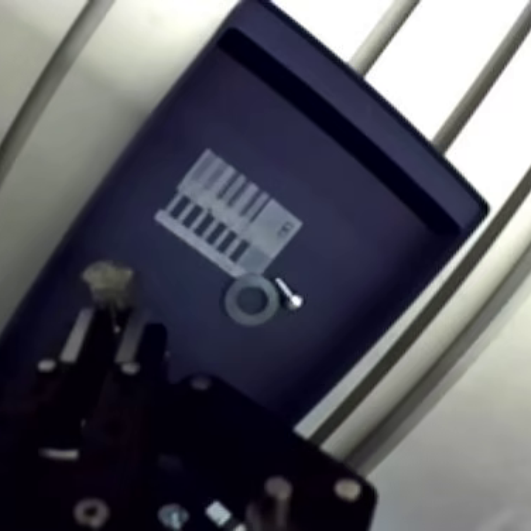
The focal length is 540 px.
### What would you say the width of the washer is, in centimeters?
2 centimeters

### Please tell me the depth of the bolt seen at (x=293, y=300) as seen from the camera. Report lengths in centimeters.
23 centimeters

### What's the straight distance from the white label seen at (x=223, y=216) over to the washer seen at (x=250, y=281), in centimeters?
3 centimeters

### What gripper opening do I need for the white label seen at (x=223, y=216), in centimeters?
5 centimeters

